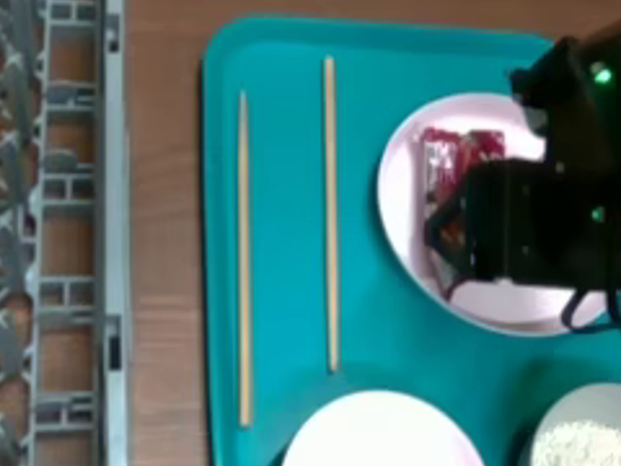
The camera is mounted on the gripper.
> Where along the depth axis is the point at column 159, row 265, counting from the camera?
I'd say 53.4 cm.
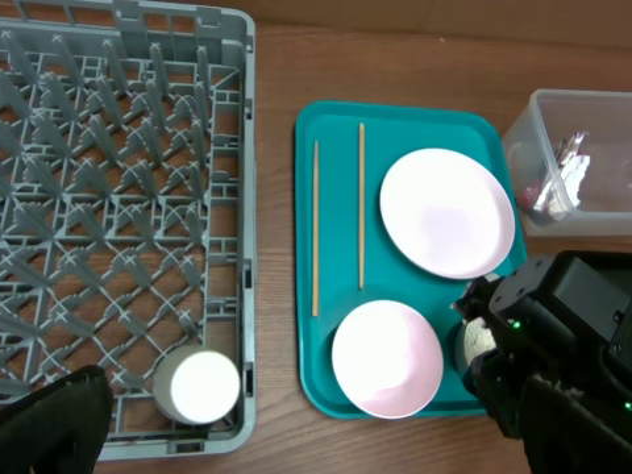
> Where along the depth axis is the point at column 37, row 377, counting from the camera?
I'd say 40.9 cm.
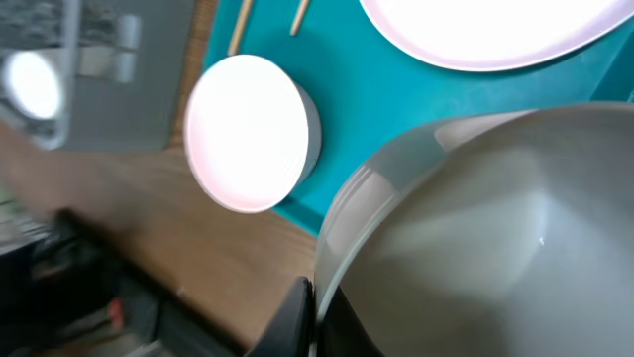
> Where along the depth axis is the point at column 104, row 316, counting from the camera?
I'd say 39.9 cm.
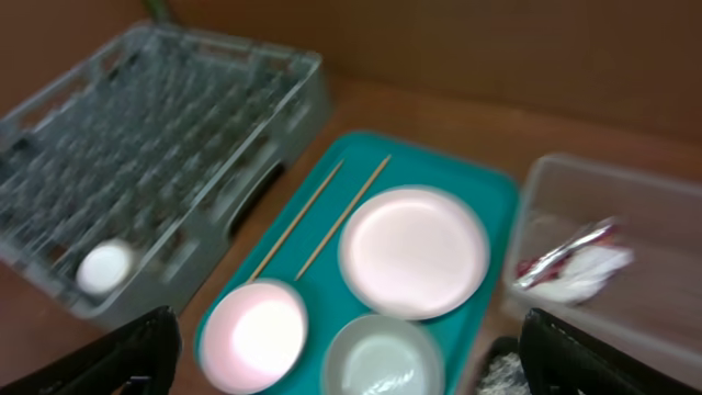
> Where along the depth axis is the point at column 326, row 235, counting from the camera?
I'd say 51.0 cm.
